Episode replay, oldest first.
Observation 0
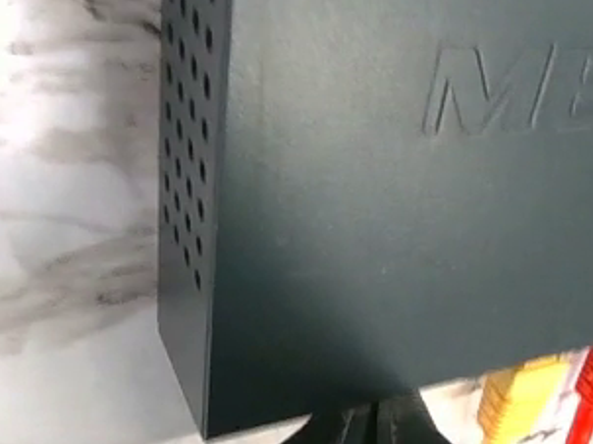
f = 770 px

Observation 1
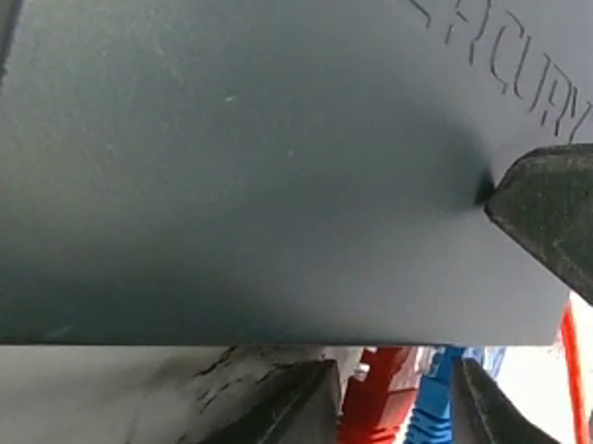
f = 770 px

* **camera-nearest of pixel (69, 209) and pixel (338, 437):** Pixel (69, 209).
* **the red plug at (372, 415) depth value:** 0.147 m.
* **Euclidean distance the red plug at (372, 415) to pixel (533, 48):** 0.074 m.
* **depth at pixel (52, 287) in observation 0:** 0.112 m.
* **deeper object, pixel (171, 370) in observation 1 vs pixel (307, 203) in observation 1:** Pixel (171, 370) in observation 1.
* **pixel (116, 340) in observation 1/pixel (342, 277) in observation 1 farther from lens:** Pixel (342, 277) in observation 1.
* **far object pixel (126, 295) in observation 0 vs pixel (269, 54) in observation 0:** Pixel (126, 295) in observation 0.
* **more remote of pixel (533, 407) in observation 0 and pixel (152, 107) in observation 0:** Pixel (533, 407) in observation 0.
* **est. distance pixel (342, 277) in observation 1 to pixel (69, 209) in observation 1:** 0.044 m.
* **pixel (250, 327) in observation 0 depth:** 0.096 m.
